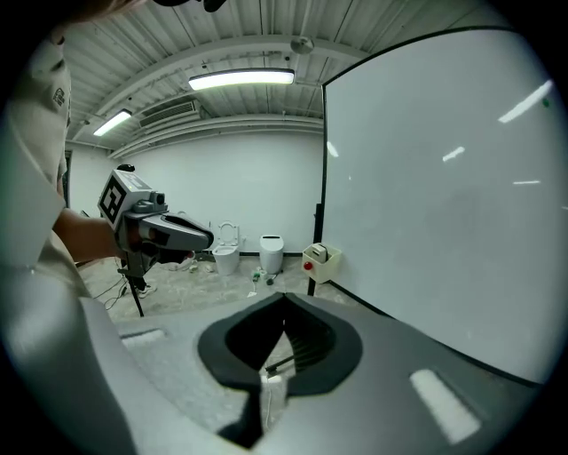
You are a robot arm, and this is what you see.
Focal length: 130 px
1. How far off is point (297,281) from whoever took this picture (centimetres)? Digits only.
190.0
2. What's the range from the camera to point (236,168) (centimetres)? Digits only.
238.5
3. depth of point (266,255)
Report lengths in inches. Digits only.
79.4
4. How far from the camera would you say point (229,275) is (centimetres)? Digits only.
194.8
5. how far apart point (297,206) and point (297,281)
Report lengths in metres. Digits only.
1.392
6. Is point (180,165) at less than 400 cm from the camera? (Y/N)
Y.
